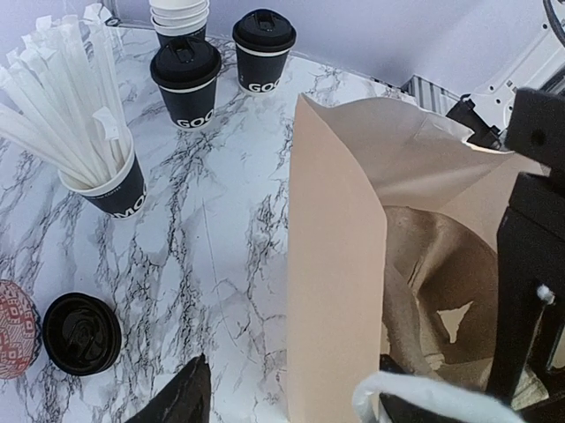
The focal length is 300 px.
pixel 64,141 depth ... 0.226 m
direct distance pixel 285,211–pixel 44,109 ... 0.300 m
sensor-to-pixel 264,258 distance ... 0.354 m
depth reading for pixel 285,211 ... 0.383 m
